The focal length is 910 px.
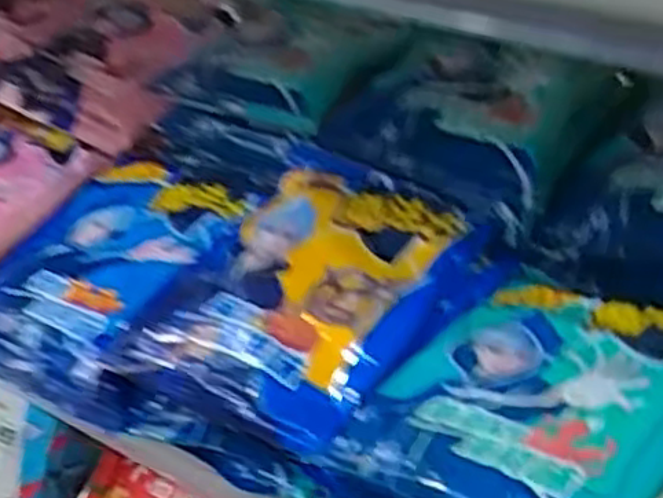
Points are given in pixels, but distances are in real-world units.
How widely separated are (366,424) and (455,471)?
47 mm

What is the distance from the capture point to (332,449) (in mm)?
389

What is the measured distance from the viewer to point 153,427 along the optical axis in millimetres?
451

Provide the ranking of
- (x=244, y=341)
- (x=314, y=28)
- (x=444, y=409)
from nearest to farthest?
(x=444, y=409)
(x=244, y=341)
(x=314, y=28)

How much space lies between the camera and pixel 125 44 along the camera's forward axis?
65.7 centimetres

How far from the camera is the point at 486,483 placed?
0.331m

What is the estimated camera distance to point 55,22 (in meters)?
0.719

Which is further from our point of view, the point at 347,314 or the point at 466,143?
the point at 466,143

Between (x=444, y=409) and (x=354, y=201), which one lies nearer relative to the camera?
(x=444, y=409)

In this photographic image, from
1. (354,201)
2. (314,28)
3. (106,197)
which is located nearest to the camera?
(354,201)

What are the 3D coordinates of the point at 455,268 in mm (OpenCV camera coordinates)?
(62, 10, 450)

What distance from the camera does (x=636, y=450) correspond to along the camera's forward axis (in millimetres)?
332

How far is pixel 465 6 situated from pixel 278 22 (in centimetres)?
40.9

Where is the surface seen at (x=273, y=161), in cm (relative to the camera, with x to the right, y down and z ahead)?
(-3.5, -5.2, 54.6)

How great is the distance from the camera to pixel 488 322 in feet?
1.377

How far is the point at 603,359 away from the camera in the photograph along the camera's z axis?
376 millimetres

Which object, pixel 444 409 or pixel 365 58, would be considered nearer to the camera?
pixel 444 409

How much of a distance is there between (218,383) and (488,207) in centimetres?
16.6

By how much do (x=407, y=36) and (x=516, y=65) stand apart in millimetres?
75

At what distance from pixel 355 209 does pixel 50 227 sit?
190mm

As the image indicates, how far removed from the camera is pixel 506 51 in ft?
1.621

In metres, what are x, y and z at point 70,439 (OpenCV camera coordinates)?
(-0.233, 0.170, 0.797)

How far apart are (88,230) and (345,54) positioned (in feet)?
0.638
